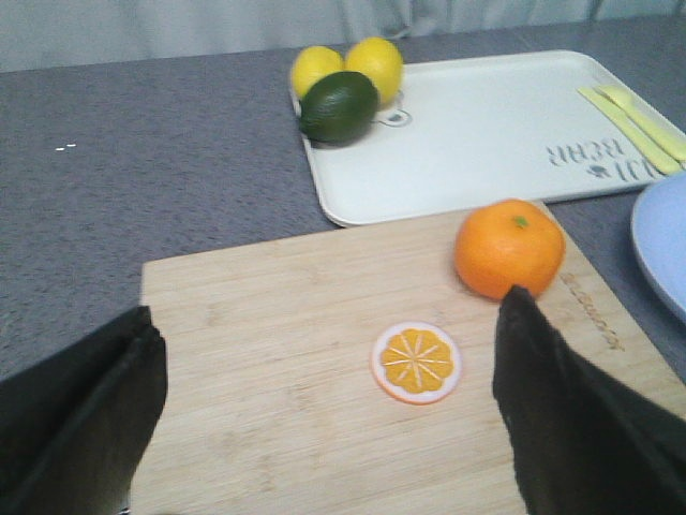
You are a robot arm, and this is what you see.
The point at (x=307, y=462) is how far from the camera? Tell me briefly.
It's about 0.291 metres away.
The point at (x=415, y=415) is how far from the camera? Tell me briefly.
It's about 0.312 metres away.
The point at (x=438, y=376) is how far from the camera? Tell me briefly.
It's about 0.328 metres away.
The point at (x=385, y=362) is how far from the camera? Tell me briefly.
It's about 0.334 metres away.
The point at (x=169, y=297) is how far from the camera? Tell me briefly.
It's about 0.370 metres away.
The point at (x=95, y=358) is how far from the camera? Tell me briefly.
It's about 0.082 metres away.
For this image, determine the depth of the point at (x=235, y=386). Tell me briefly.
It's 0.323 metres away.
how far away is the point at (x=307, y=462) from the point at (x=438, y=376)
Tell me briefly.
About 0.095 metres apart.
